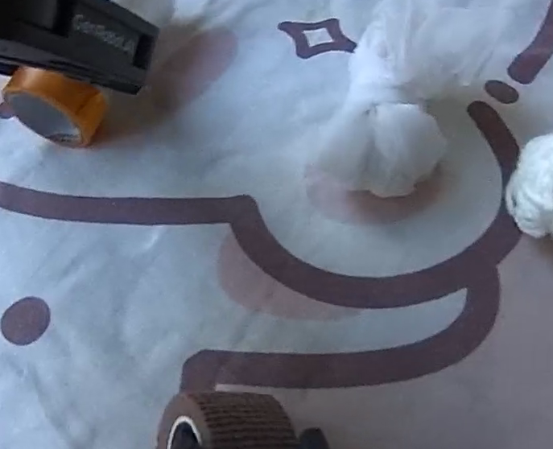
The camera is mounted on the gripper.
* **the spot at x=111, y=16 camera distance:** 14.6 centimeters
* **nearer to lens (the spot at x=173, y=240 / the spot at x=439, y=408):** The spot at x=439, y=408
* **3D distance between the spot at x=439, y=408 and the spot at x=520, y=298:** 4.8 centimeters
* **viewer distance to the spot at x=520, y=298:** 19.3 centimeters
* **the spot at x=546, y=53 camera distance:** 24.4 centimeters
